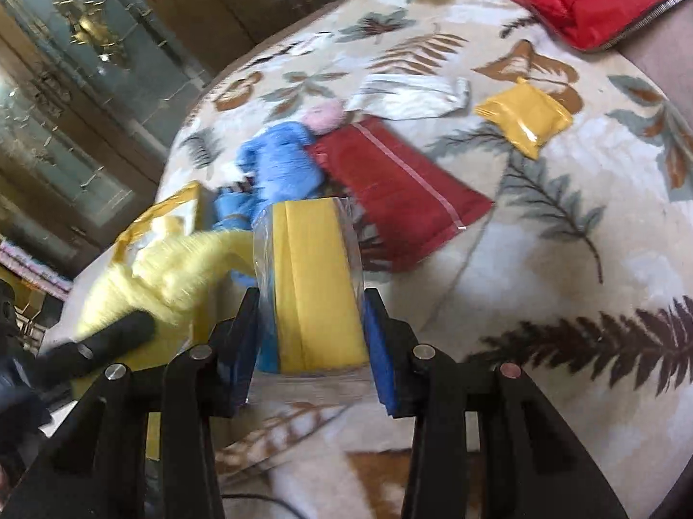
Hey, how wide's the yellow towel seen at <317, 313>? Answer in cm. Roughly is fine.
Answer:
roughly 3 centimetres
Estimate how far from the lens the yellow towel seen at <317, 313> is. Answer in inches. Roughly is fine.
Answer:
roughly 4 inches
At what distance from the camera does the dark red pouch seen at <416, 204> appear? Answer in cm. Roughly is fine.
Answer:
roughly 19 centimetres
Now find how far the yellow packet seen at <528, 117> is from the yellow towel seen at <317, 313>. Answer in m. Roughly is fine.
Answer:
roughly 0.21 metres
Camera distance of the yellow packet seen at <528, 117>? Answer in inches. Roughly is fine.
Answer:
roughly 7 inches
